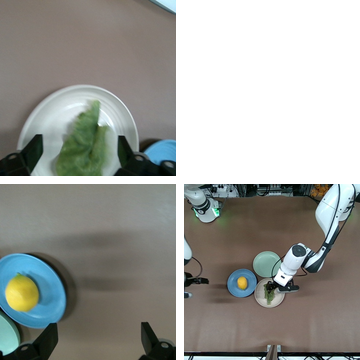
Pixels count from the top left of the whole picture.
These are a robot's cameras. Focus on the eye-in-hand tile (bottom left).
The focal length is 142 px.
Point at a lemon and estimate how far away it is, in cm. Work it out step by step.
Position in the image: (22, 293)
Opposite edges: (9, 281), (34, 306)
Apparent span = sqrt((34 - 9)**2 + (306 - 281)**2) = 35 px
True span ~ 7.8 cm
Depth = focal length * true span / apparent span = 142 * 7.8 / 35 = 31.6 cm
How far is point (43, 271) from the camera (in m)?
0.340
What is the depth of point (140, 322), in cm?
34.1
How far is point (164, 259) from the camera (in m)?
0.287
